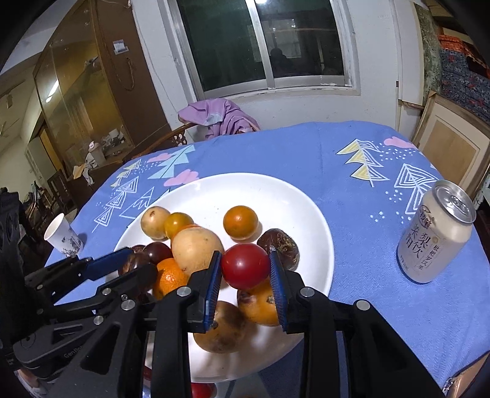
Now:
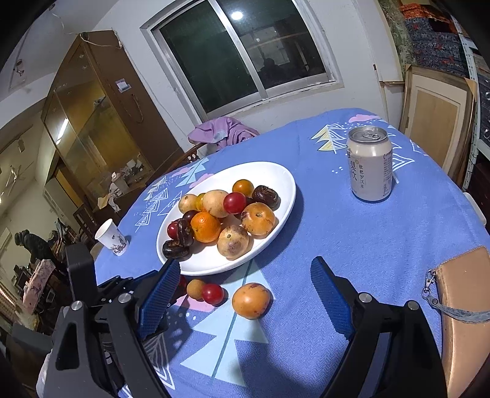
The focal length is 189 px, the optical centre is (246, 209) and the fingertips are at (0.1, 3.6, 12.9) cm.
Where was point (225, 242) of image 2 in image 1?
[209, 339]
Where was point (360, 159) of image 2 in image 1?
[442, 240]
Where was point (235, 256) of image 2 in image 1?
[221, 354]
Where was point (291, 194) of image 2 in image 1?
[327, 267]
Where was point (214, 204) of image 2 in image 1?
[193, 261]
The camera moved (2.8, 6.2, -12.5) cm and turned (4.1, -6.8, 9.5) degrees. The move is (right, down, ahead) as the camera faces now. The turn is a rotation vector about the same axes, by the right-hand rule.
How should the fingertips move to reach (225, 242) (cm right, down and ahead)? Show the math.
Match in image 1: (209, 339)
Lens distortion: too large to triangulate
Depth: about 23.0 cm
Right of the camera = (x - centre x) * depth / focal length = (225 - 246) * 23.0 / 189 = -2.6 cm
Down from the camera = (y - centre y) * depth / focal length = (242 - 209) * 23.0 / 189 = 4.0 cm
Offset = (right, down, depth) - fingertips = (-2.6, 4.0, 23.0) - (0.1, 3.6, 12.9) = (-2.7, 0.4, 10.1) cm
Would the fingertips close on that exact spot? no
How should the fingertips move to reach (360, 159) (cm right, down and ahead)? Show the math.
Match in image 1: (442, 240)
Lens distortion: too large to triangulate
Depth: about 18.9 cm
Right of the camera: about 13.5 cm
Down from the camera: about -5.8 cm
Offset = (right, down, depth) - fingertips = (13.5, -5.8, 18.9) - (0.1, 3.6, 12.9) = (13.4, -9.4, 6.0) cm
Would the fingertips close on that exact spot? no
